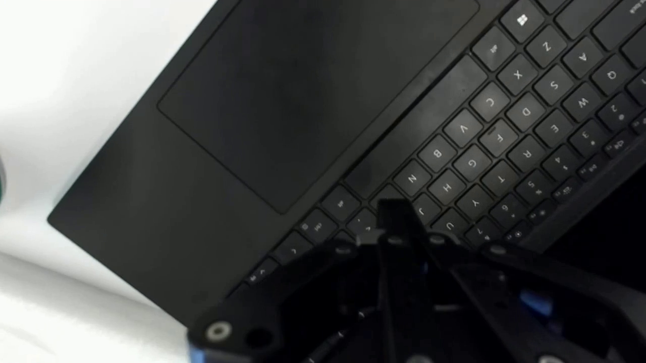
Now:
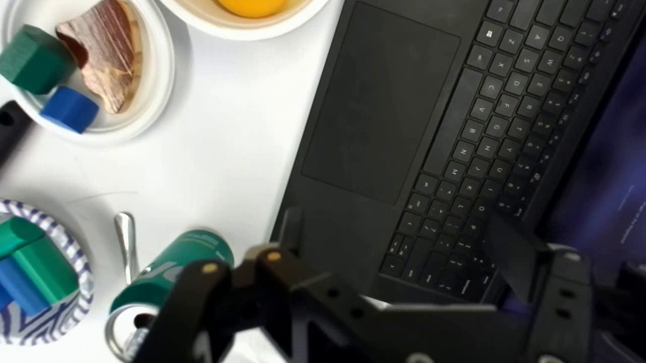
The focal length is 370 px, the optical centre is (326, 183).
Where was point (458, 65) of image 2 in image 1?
[459, 47]
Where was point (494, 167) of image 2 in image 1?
[444, 220]
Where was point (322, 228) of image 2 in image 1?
[158, 206]
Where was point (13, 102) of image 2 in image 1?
out of view
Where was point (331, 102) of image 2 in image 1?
[245, 11]
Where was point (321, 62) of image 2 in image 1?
out of view
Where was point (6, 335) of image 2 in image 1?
out of view
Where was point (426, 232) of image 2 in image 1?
hidden
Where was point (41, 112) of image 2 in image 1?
out of view
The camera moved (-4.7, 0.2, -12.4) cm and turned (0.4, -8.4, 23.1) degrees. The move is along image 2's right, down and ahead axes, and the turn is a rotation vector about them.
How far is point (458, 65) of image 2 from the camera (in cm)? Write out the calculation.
In image 1: (459, 47)
Lens distortion: small
Without the rotation = (459, 47) rotated by (-0.4, 8.4, -23.1) degrees = (453, -12)
Disparity in y = -12 - 65 = -77 px
Pixels from centre = -12 - 183 = -195 px
Depth = (focal length * move down - pixels from centre * move ahead) / disparity = (370 * 0.2 - (-195) * (-12.4)) / (-77) = (74 - 2418) / (-77) = -2344 / (-77) = 30.4 cm
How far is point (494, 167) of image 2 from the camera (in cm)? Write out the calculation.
In image 1: (444, 220)
Lens distortion: small
Without the rotation = (444, 220) rotated by (-0.4, 8.4, -23.1) degrees = (512, 161)
Disparity in x = 512 - 494 = 18 px
Pixels from centre = 512 - 326 = 186 px
Depth = (focal length * move right - pixels from centre * move ahead) / disparity = (370 * (-4.7) - 186 * (-12.4)) / 18 = (-1739 - (-2306.4)) / 18 = 567.4 / 18 = 31.5 cm
